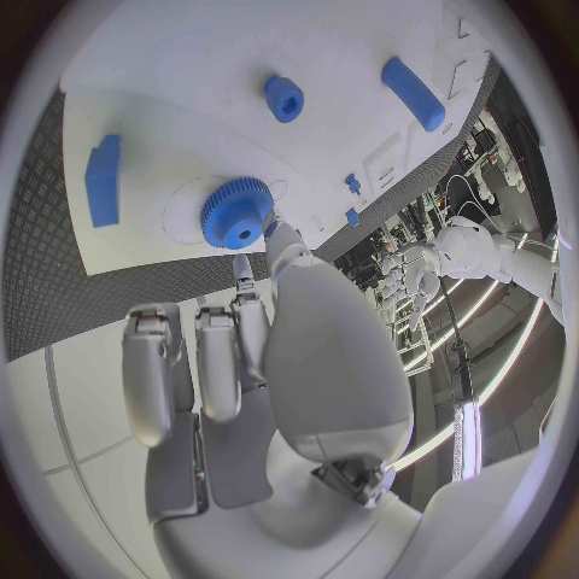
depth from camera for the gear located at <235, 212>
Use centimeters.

10.9

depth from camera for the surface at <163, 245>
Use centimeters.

11.2

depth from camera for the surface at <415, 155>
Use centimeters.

17.2

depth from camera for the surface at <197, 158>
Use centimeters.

7.2

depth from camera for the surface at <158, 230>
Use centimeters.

9.6

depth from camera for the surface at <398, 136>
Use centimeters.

12.6

